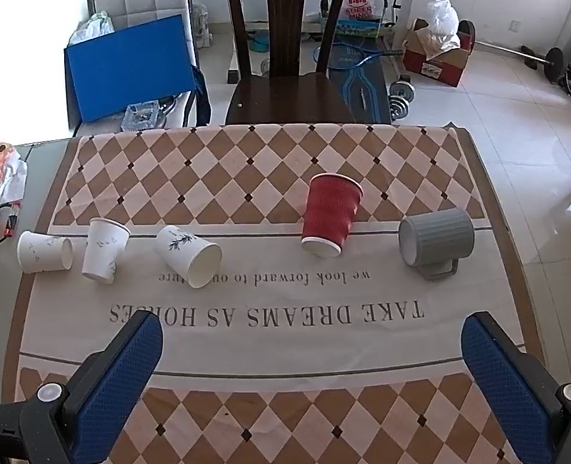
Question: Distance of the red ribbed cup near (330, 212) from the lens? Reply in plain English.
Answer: The camera is separated from the red ribbed cup near (330, 212) by 560 mm.

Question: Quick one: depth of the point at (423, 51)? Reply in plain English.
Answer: The camera depth at the point at (423, 51) is 1959 mm.

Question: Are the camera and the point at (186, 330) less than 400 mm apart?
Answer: No.

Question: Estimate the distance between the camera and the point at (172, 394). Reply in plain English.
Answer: The point at (172, 394) is at a depth of 482 mm.

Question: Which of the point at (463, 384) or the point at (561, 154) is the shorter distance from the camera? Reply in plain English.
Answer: Of the point at (463, 384) and the point at (561, 154), the lower depth value goes to the point at (463, 384).

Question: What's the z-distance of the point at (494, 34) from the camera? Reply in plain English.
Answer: In camera coordinates, the point at (494, 34) has a depth of 2255 mm.

